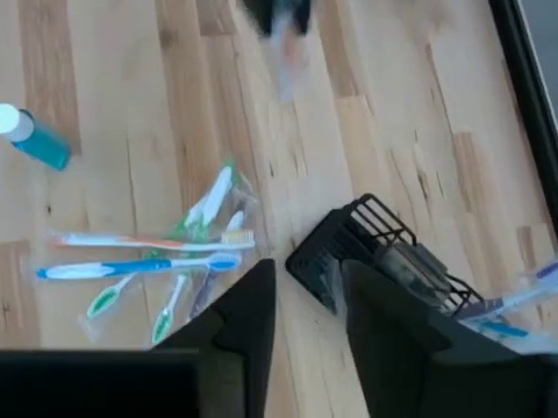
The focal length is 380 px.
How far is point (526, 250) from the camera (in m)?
0.42
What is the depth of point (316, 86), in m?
0.41
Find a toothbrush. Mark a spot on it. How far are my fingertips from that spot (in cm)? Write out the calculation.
Where the fingertips would meet: at (310, 275), depth ≈ 10.9 cm
Toothbrush: at (222, 261), depth ≈ 33.7 cm
Ahead = object depth - fingertip depth = 33.7 - 10.9 = 22.8 cm
Right of the fingertips ≈ -5.6 cm
Down from the fingertips ≈ 2.7 cm
Total distance = sqrt(ahead^2 + right^2 + down^2) = sqrt(22.8^2 + (-5.6)^2 + 2.7^2) = 23.6 cm
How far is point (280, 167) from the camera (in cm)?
39.1
